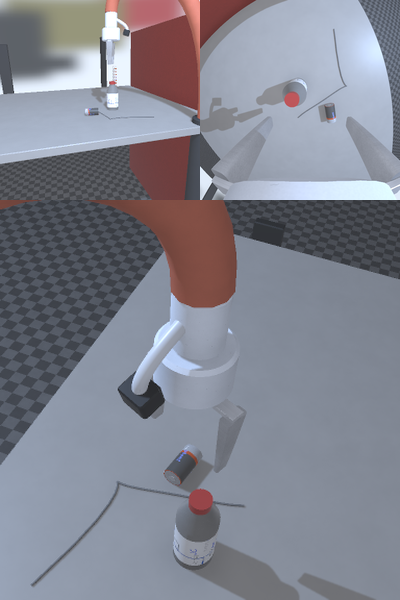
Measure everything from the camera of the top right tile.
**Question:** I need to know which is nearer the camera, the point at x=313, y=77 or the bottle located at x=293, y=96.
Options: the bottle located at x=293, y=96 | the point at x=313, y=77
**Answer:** the bottle located at x=293, y=96

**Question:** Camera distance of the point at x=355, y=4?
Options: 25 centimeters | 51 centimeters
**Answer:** 25 centimeters

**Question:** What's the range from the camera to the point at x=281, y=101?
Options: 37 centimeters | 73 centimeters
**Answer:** 37 centimeters

